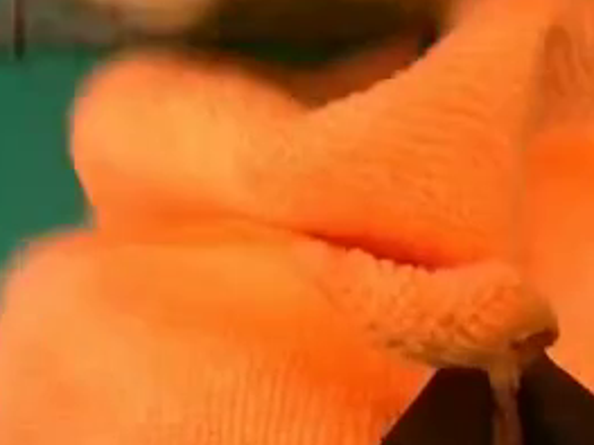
- closest between the surface at (468,351) and the surface at (66,111): the surface at (468,351)
- the surface at (7,238) distance from lens: 19.8 cm
- camera-to-surface at (77,213) distance: 19.5 cm
- the surface at (430,428)-the surface at (32,217) closer to camera: the surface at (430,428)
- the surface at (32,91) range from camera: 20.0 cm
